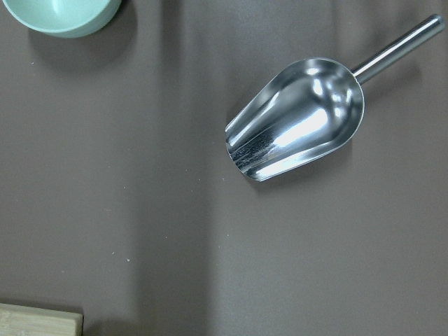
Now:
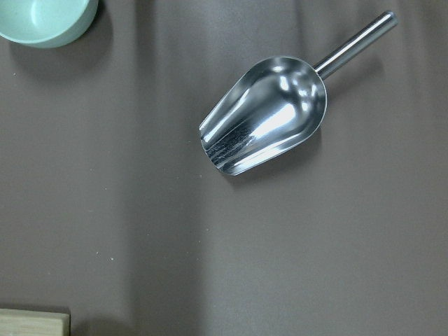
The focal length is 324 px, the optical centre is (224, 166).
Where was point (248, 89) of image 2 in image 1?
[279, 92]
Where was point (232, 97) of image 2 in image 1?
[261, 99]
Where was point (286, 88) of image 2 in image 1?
[319, 92]
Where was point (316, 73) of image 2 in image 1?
[354, 77]
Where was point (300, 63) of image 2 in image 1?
[337, 66]
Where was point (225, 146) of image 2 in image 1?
[251, 150]
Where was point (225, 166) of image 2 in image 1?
[250, 171]
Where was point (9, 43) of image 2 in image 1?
[28, 31]
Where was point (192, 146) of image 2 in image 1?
[216, 148]
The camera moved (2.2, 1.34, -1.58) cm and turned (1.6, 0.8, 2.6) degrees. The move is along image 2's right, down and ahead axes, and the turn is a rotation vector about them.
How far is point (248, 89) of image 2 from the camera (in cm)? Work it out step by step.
In image 1: (279, 92)
Lens distortion: small
Without the rotation = (279, 92) rotated by (-1.6, -0.8, -2.6) degrees = (271, 99)
Disparity in x = 271 - 248 = 23 px
Pixels from centre = 271 - 224 = 47 px
Depth = (focal length * move right - pixels from centre * move ahead) / disparity = (324 * 2.2 - 47 * (-1.58)) / 23 = (712.8 - (-74.26)) / 23 = 787.06 / 23 = 34.2 cm
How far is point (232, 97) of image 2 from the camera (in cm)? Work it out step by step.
In image 1: (261, 99)
Lens distortion: small
Without the rotation = (261, 99) rotated by (-1.6, -0.8, -2.6) degrees = (253, 107)
Disparity in x = 253 - 232 = 21 px
Pixels from centre = 253 - 224 = 29 px
Depth = (focal length * move right - pixels from centre * move ahead) / disparity = (324 * 2.2 - 29 * (-1.58)) / 21 = (712.8 - (-45.82)) / 21 = 758.62 / 21 = 36.1 cm
